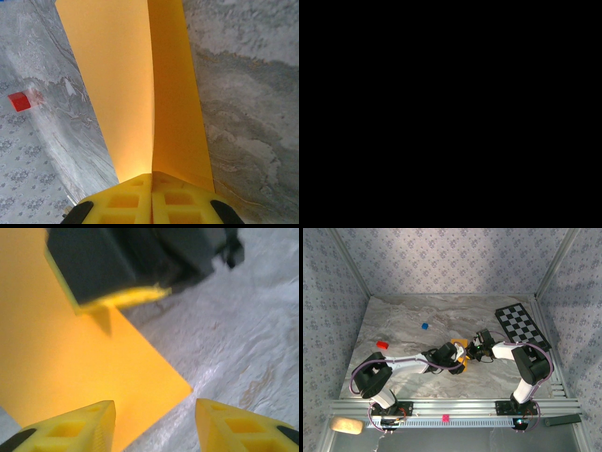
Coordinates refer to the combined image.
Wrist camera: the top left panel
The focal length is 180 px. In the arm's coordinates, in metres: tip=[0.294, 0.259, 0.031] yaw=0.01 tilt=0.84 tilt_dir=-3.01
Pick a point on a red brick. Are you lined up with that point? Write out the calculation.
Red brick: at (19, 100)
Spot straight below the gripper: (172, 165)
Offset right in the picture ≈ -0.431 m
Offset up in the picture ≈ -0.101 m, after correcting for the viewing angle (in raw pixels, the point is above the landing spot)
Picture right, in the arm's axes = (cos(yaw), sin(yaw)) = (cos(0.01), sin(0.01)) = (1.000, 0.010)
Picture up, in the arm's axes = (-sin(yaw), cos(yaw)) = (-0.010, 1.000)
Move = offset right * picture right + offset up * picture up = -0.431 * (1.000, 0.010) + (-0.101) * (-0.010, 1.000) = (-0.430, -0.105) m
New position = tip + move = (0.294, 0.259) + (-0.430, -0.105) = (-0.136, 0.154) m
Length of the move = sqrt((-0.430)^2 + (-0.105)^2) = 0.443 m
Lined up (within 0.02 m)? 0.443 >= 0.02, so no
